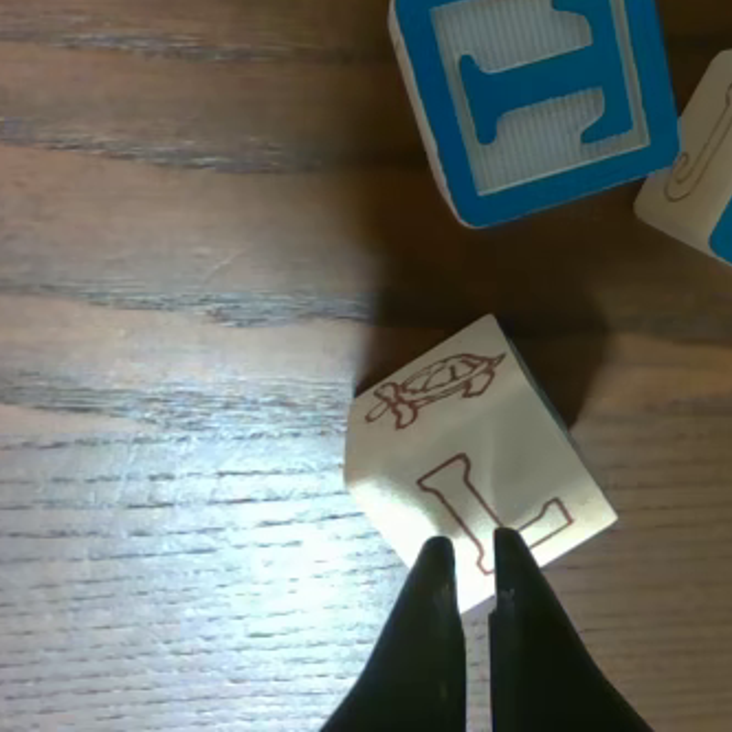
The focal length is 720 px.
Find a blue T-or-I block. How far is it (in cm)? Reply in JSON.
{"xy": [528, 31], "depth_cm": 8.5}
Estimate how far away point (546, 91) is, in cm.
8.6
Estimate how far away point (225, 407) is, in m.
0.128
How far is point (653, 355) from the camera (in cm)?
13.3
